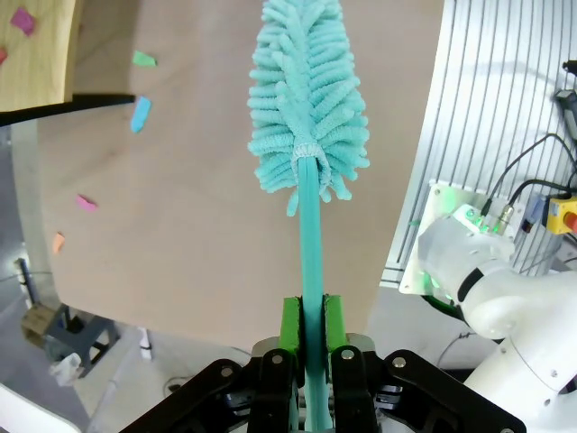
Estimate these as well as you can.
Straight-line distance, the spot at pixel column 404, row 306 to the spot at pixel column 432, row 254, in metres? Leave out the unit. 1.068
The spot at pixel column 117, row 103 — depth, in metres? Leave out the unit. 0.352
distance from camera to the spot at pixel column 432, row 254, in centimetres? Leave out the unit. 56.7
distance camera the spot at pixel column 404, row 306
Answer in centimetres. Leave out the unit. 152.9
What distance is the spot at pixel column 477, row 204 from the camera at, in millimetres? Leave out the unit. 568
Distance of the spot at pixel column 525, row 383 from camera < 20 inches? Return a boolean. true
